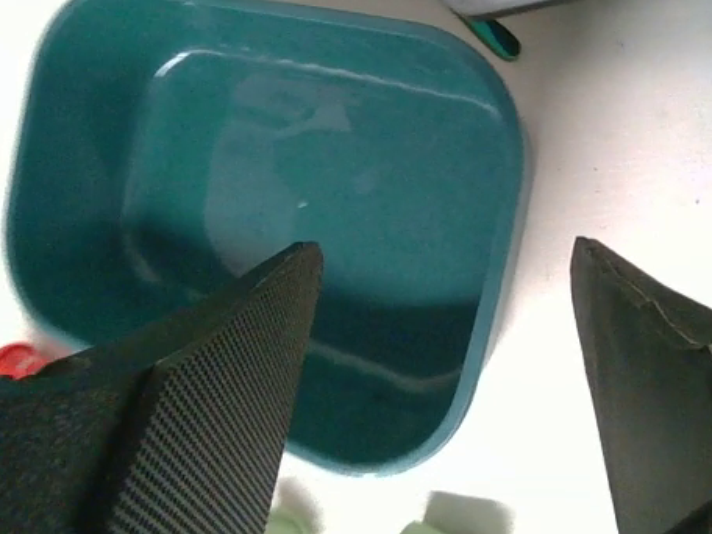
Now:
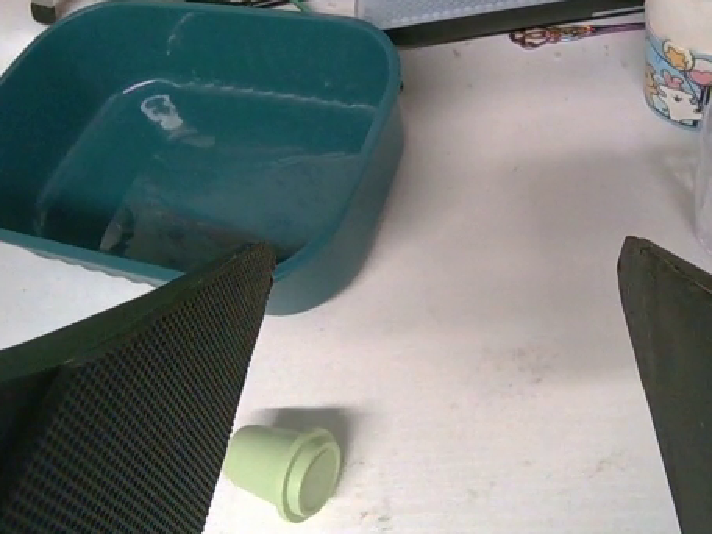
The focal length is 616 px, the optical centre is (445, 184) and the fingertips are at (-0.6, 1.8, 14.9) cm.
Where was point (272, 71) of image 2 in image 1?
[334, 53]
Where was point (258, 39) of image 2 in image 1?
[303, 36]
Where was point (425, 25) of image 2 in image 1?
[540, 2]
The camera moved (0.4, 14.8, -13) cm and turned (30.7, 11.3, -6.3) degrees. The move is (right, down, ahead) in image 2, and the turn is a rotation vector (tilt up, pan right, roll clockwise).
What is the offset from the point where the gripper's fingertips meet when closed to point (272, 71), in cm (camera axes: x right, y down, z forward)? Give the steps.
Match in image 1: (334, 53)
Lens distortion: small
Corrected for the turn = (334, 53) rotated by (-30.7, -11.3, 6.3) degrees = (192, 375)
Disparity in y = 375 - 71 = 304 px
Pixels from centre = 375 - 184 = 191 px
Depth = (focal length * move down - pixels from centre * move ahead) / disparity = (616 * 14.8 - 191 * (-13)) / 304 = (9116.8 - (-2483)) / 304 = 11599.8 / 304 = 38.2 cm
Right of the camera = (x - centre x) * depth / focal length = (272 - 445) * 38.2 / 616 = -10.7 cm
Down from the camera = (y - centre y) * depth / focal length = (71 - 184) * 38.2 / 616 = -7.0 cm
Offset = (right, down, depth) - fingertips = (-10.7, -7.0, 38.2) - (-0.6, 1.8, 14.9) = (-10.1, -8.8, 23.3) cm
Between the fingers? no
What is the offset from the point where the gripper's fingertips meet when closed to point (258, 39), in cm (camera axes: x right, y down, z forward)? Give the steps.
Match in image 1: (303, 36)
Lens distortion: small
Corrected for the turn = (303, 36) rotated by (-30.7, -11.3, 6.3) degrees = (162, 353)
Disparity in y = 353 - 39 = 314 px
Pixels from centre = 353 - 184 = 169 px
Depth = (focal length * move down - pixels from centre * move ahead) / disparity = (616 * 14.8 - 169 * (-13)) / 314 = (9116.8 - (-2197)) / 314 = 11313.8 / 314 = 36.0 cm
Right of the camera = (x - centre x) * depth / focal length = (258 - 445) * 36.0 / 616 = -10.9 cm
Down from the camera = (y - centre y) * depth / focal length = (39 - 184) * 36.0 / 616 = -8.5 cm
Offset = (right, down, depth) - fingertips = (-10.9, -8.5, 36.0) - (-0.6, 1.8, 14.9) = (-10.3, -10.3, 21.1) cm
Between the fingers? no
